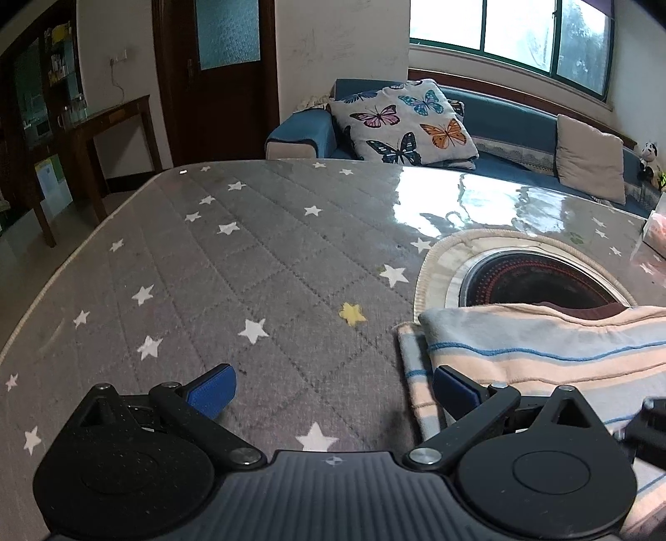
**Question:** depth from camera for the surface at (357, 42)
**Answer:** 1.331 meters

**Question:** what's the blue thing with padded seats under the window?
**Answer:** a sofa

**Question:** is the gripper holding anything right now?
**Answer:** no, its jaws are open with nothing held between them, though the right one is up against the striped fabric.

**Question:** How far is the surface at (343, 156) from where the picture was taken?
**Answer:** 1.323 meters

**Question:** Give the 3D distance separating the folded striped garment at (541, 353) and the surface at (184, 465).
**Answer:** 0.230 meters

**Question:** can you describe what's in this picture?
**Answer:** a black gripper is over a table with a grey star-patterned cover and some folded striped fabric on it, with a blue sofa, a window and a wooden door in the background.

